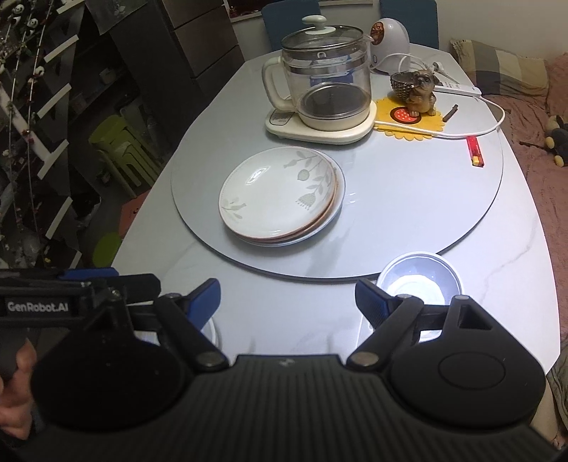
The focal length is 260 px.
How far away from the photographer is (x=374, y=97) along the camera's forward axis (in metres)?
0.58

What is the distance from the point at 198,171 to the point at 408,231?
0.45 meters

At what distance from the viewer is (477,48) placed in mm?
1026

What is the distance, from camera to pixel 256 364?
0.05m

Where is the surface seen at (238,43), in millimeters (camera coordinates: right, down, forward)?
(-358, -1272, 1601)

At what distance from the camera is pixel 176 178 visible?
1.883 feet

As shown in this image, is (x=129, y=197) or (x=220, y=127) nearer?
(x=220, y=127)

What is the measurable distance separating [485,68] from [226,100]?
1485 mm

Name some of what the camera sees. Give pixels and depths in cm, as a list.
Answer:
- turntable [408, 220]: 37.4 cm
- white bowl [419, 281]: 33.4 cm
- floral plates [280, 199]: 42.3 cm

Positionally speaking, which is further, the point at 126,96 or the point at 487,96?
the point at 126,96

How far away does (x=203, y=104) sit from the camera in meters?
1.49

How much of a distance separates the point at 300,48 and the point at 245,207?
0.917 ft

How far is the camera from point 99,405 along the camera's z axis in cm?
3.1

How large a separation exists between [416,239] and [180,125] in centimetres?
181.8

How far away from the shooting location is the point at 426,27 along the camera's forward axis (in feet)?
3.69

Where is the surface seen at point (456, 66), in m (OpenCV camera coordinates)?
(0.590, -0.531, 0.670)

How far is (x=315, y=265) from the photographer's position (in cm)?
37.1
